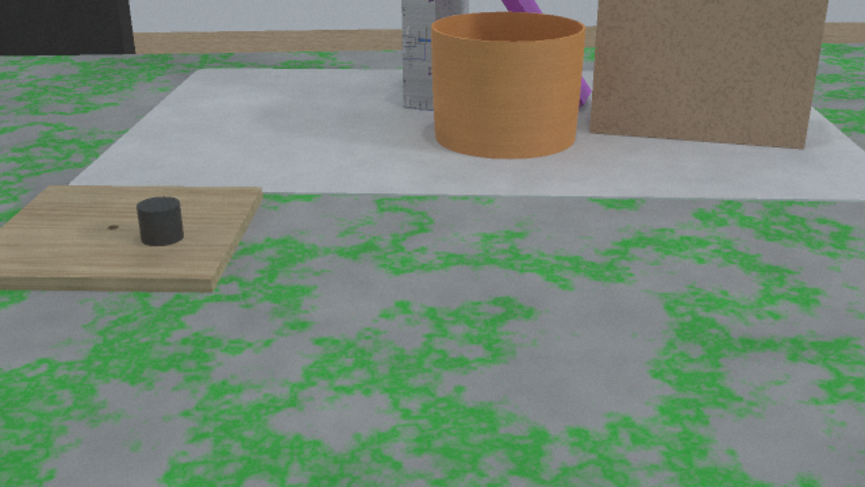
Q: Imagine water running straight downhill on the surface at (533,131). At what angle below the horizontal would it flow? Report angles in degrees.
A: approximately 87 degrees
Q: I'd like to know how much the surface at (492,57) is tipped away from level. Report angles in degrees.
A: approximately 89 degrees
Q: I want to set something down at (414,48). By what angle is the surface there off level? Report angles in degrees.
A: approximately 90 degrees
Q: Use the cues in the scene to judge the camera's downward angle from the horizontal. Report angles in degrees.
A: approximately 24 degrees
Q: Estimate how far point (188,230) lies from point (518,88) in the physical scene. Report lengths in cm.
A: approximately 26.9 cm
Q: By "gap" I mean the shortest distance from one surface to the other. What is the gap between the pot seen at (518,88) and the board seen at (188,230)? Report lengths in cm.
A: approximately 16.6 cm
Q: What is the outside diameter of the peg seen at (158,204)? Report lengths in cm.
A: approximately 2.5 cm
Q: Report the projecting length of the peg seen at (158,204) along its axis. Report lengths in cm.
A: approximately 2.2 cm
